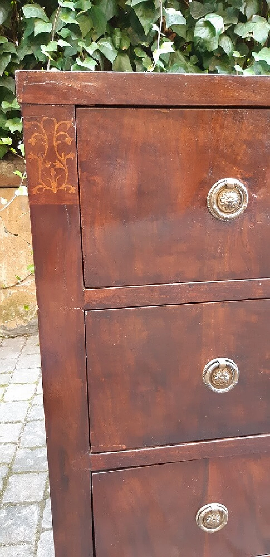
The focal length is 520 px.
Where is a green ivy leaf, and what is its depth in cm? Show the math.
Pixel: (205, 36)
Endpoints: (201, 19), (209, 51)
Span in the image = √((209 - 201)² + (51 - 19)²) = 33 px
True span ≈ 6.2 cm
Distance = focal length × true span / span in the image = 520 × 6.2 / 33 = 97.7 cm
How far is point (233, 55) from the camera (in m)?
1.019
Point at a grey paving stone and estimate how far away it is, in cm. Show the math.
Pixel: (30, 460)
Endpoints: (13, 463), (46, 458)
Span in the image = √((46 - 13)² + (463 - 458)²) = 33 px
True span ≈ 7.8 cm
Distance = focal length × true span / span in the image = 520 × 7.8 / 33 = 122.9 cm
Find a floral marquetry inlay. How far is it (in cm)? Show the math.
Pixel: (51, 153)
Endpoints: (48, 116), (55, 193)
Span in the image = √((55 - 48)² + (193 - 116)²) = 77 px
True span ≈ 9.8 cm
Distance = focal length × true span / span in the image = 520 × 9.8 / 77 = 66.2 cm
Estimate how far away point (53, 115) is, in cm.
65.9
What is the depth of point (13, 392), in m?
1.497
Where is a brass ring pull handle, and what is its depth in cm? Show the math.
Pixel: (227, 199)
Endpoints: (214, 216), (240, 181)
Span in the image = √((240 - 214)² + (216 - 181)²) = 44 px
True span ≈ 5.9 cm
Distance = focal length × true span / span in the image = 520 × 5.9 / 44 = 69.7 cm
